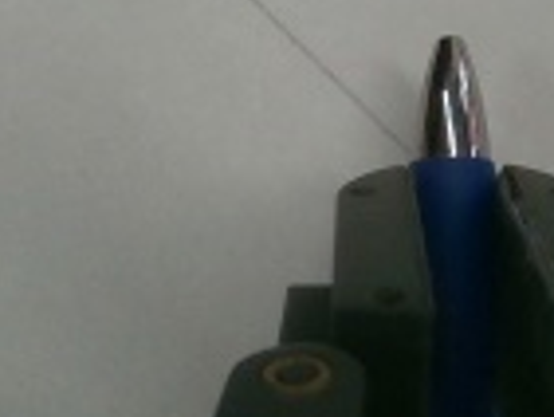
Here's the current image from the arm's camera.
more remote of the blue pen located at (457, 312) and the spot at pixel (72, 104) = the spot at pixel (72, 104)
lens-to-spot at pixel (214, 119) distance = 0.131 metres
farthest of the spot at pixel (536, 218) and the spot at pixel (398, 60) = the spot at pixel (398, 60)
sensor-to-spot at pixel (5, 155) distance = 0.138 metres
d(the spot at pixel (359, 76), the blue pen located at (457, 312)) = 0.050 metres
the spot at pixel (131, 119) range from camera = 0.134 metres
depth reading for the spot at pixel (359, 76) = 0.128 metres
